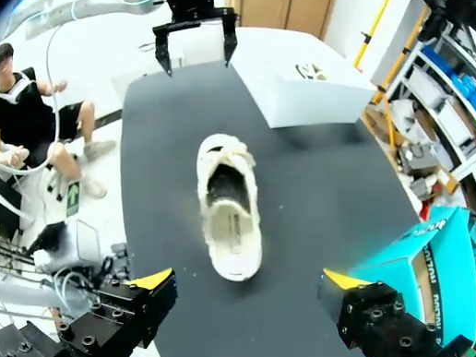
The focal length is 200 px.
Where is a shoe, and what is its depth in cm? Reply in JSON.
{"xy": [228, 213], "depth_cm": 30.7}
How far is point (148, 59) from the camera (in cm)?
78.5
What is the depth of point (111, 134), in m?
1.270
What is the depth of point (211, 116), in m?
0.430
